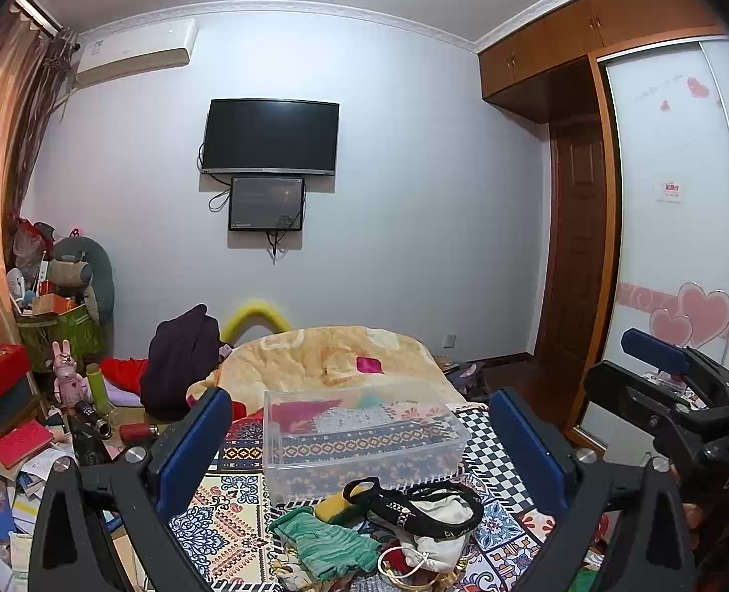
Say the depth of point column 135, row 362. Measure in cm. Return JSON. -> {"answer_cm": 92.2}
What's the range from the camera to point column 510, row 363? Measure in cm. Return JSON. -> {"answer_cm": 236.2}
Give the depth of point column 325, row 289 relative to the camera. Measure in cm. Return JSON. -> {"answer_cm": 177.8}
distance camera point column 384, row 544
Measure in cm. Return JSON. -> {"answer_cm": 25.7}
